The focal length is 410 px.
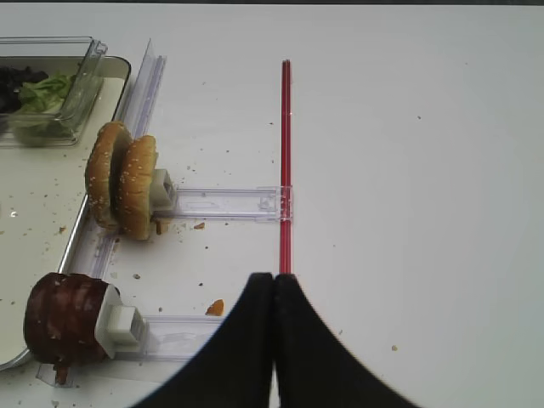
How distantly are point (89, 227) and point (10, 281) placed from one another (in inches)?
2.93

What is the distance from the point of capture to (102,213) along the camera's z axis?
33.6cm

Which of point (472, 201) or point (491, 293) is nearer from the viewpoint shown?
point (491, 293)

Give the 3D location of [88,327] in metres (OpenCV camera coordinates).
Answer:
(-0.120, 0.089, 0.271)

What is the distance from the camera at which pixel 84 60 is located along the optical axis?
45.3 cm

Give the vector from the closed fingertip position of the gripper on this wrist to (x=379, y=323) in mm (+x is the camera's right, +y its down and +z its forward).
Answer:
(83, 72, 210)

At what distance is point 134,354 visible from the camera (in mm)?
321

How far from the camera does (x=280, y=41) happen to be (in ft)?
1.842

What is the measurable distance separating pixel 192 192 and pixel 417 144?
242 mm

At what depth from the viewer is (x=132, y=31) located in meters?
0.576

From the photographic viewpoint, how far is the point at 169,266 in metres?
0.362

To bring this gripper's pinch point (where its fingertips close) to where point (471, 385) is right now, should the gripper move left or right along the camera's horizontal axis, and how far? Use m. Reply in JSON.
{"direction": "right", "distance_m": 0.143}

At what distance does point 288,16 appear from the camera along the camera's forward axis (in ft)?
1.962

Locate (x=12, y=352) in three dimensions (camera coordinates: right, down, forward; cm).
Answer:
(-19.8, 12.2, 31.5)

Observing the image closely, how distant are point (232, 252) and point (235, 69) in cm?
26.0

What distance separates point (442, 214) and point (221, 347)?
1.162 feet

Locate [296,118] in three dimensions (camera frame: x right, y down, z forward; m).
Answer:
(0.025, -0.082, 0.470)

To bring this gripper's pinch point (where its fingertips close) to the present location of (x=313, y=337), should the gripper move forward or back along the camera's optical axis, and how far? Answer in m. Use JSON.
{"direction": "back", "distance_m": 0.038}

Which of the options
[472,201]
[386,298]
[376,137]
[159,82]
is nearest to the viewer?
[386,298]

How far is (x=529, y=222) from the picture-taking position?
0.386 meters

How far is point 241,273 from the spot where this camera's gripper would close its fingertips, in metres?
0.243

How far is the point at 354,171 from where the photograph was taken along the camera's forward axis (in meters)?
0.422

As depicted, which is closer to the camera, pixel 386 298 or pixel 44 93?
pixel 386 298

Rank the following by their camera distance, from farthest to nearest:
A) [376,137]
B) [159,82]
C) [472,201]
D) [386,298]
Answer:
[159,82] → [376,137] → [472,201] → [386,298]

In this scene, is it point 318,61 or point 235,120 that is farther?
point 318,61

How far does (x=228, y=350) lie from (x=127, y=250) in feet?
1.046

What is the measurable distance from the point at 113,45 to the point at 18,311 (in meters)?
0.366
